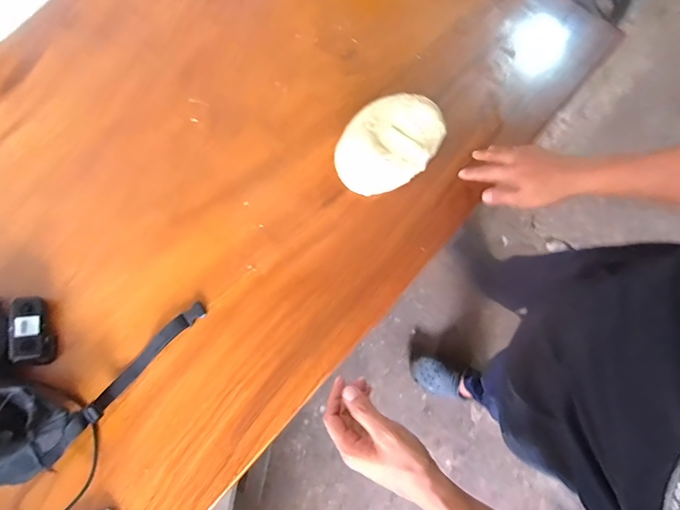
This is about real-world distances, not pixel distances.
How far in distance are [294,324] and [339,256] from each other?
0.139 meters

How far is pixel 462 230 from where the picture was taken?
59.56 inches

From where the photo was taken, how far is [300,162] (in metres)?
0.758

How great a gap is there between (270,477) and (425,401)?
0.574m

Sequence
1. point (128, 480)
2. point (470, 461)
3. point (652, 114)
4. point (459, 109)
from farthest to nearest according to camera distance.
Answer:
point (652, 114) → point (470, 461) → point (459, 109) → point (128, 480)

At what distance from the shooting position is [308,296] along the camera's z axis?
2.300ft

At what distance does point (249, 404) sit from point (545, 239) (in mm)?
1230

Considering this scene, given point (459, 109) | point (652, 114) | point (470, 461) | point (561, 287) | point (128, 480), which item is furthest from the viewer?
point (652, 114)

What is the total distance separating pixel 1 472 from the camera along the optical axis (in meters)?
0.610

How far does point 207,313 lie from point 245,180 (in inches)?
9.68

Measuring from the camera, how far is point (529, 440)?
0.495 m

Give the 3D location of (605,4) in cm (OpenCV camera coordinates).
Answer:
(106.7, -100.5, 166.2)

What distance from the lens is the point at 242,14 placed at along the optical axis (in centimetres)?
82.2

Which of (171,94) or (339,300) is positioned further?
(171,94)

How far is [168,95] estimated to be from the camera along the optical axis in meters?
0.780

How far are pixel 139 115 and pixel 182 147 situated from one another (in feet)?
0.336

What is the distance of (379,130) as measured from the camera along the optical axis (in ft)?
2.240

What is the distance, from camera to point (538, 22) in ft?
2.622

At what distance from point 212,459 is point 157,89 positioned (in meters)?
0.660

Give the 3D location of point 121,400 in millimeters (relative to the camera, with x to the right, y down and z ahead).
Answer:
(-352, 234, 666)

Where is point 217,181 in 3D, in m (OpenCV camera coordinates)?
(-0.222, -0.134, 0.752)
